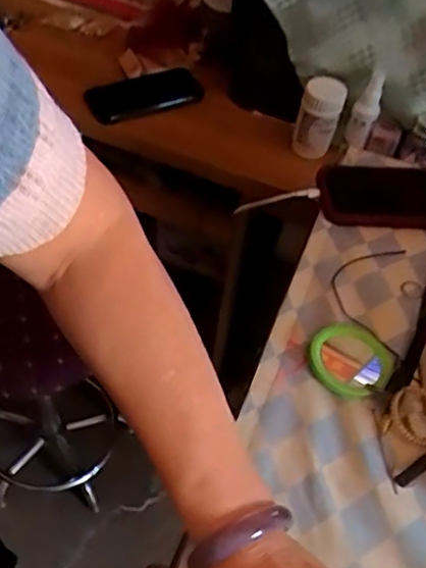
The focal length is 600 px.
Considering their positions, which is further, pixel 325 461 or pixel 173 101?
pixel 173 101

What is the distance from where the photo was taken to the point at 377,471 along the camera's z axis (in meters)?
0.435

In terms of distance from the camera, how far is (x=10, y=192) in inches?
11.02

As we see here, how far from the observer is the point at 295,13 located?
2.849 feet

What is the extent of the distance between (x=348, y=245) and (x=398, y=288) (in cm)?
6.8

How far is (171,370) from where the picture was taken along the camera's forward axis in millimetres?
347

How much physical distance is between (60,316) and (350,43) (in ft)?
2.234

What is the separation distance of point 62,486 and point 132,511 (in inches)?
6.81

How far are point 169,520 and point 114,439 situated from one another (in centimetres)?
22.1

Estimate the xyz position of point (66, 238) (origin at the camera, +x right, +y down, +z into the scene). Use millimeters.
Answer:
(-81, -24, 332)

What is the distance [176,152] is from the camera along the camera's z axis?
0.922 meters

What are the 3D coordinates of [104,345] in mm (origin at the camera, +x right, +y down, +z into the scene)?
(-65, 37, 351)

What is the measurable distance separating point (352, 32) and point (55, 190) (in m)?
0.688

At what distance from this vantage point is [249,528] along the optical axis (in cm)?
33.1

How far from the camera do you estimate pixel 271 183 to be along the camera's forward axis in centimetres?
87.5

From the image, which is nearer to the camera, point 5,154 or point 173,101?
point 5,154

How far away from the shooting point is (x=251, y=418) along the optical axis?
0.455m

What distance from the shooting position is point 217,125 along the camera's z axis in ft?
3.133

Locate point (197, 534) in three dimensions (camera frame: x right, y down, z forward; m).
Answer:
(-0.009, 0.150, 0.339)

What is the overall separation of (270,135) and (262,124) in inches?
0.86

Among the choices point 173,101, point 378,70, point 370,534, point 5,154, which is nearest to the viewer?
point 5,154

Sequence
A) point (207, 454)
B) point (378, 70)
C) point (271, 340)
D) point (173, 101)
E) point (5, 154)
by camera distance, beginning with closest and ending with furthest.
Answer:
point (5, 154) → point (207, 454) → point (271, 340) → point (378, 70) → point (173, 101)

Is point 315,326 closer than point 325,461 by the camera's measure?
No
